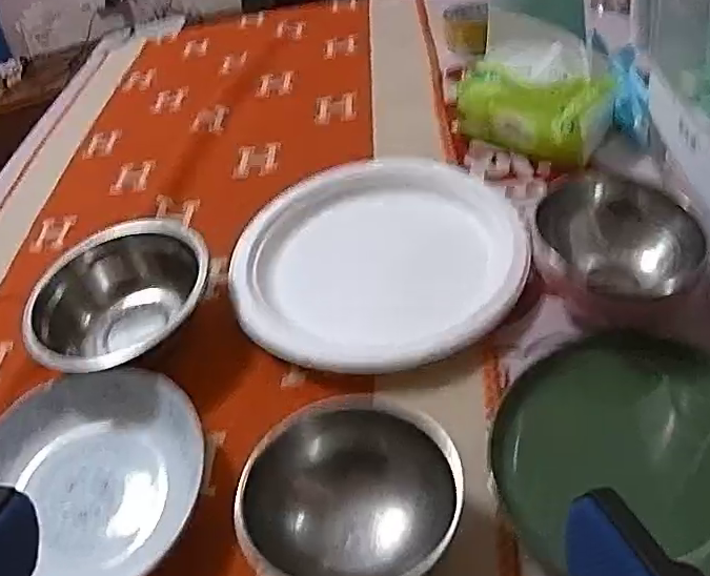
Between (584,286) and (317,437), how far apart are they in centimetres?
18.0

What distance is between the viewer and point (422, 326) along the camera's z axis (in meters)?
0.441

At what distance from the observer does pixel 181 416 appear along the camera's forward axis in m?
0.390

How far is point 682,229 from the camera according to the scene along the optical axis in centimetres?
39.5

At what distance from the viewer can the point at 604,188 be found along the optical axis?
0.427 metres

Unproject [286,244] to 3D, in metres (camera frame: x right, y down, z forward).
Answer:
(-0.056, -0.036, 0.526)

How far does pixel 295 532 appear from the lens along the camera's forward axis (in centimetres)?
31.3

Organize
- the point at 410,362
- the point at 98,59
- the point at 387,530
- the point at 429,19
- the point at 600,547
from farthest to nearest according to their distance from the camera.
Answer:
the point at 98,59
the point at 429,19
the point at 410,362
the point at 387,530
the point at 600,547

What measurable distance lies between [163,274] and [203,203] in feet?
0.404

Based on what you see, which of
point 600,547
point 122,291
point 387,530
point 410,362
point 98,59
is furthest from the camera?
point 98,59

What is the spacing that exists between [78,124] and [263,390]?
0.556m

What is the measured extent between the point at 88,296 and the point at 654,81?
48.3 cm

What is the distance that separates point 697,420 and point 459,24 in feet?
1.799

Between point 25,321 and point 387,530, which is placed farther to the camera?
point 25,321

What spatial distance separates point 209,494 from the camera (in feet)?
1.215

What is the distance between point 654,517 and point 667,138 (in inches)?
10.83

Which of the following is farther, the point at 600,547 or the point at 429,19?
the point at 429,19

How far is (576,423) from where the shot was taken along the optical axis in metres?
0.362

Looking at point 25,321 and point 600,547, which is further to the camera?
point 25,321

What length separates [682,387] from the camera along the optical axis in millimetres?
363

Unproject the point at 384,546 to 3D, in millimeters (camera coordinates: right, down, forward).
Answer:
(16, 129, 305)

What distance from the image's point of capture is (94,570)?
332mm

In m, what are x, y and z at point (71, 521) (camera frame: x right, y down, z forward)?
(-0.178, 0.148, 0.359)
